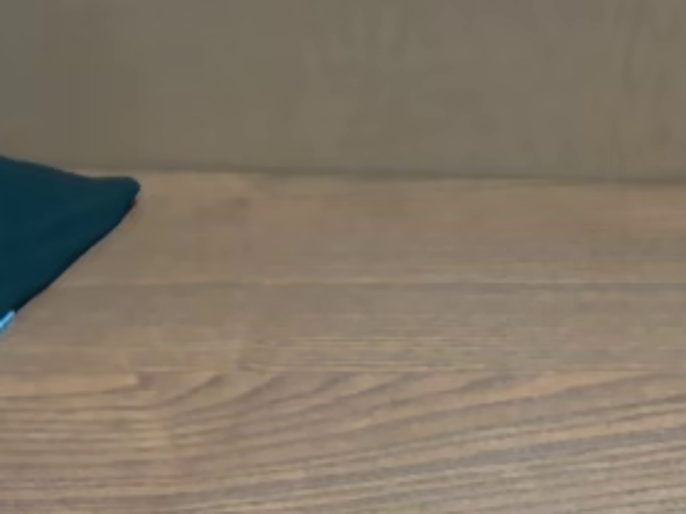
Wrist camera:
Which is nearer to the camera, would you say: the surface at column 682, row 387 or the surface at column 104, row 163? surface at column 682, row 387
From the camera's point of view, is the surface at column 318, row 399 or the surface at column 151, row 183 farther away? surface at column 151, row 183
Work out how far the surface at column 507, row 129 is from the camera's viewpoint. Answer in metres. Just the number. 0.608
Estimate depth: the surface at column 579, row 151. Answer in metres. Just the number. 0.617
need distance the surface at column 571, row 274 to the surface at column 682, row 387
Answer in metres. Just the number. 0.119
